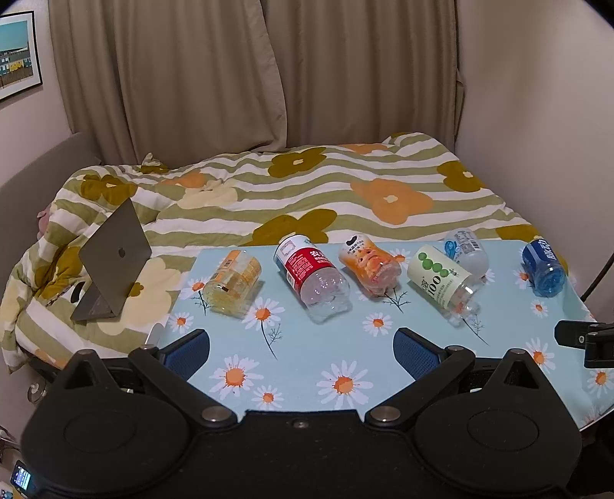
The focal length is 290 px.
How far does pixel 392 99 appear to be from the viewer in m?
1.291

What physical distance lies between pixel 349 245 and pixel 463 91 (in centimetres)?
129.0

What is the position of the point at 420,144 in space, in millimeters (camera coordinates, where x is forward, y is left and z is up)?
(1188, -570, 578)

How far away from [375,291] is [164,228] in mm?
823

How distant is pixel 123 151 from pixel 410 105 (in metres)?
1.648

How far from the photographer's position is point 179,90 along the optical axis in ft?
3.863

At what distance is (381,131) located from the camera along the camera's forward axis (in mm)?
1425

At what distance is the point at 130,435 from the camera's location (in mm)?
46

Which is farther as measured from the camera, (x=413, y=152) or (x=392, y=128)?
(x=392, y=128)

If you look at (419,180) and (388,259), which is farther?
(419,180)

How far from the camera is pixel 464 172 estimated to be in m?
0.991

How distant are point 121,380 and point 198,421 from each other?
0.157 feet

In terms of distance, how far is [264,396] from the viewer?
308 millimetres

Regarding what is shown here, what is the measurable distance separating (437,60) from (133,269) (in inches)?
63.53

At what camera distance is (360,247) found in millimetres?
404

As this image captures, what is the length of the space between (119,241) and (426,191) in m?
1.009

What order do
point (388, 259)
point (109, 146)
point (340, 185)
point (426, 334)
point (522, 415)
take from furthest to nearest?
point (109, 146)
point (340, 185)
point (388, 259)
point (426, 334)
point (522, 415)

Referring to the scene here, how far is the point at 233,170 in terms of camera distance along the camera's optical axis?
120.8cm

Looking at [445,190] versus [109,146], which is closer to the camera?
[445,190]

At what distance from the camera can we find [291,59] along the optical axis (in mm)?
1090

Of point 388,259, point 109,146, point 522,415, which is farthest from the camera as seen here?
point 109,146

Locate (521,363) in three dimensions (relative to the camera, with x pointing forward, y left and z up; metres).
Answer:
(0.076, -0.079, -0.035)

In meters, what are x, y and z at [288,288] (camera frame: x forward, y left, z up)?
(0.431, 0.018, -0.032)
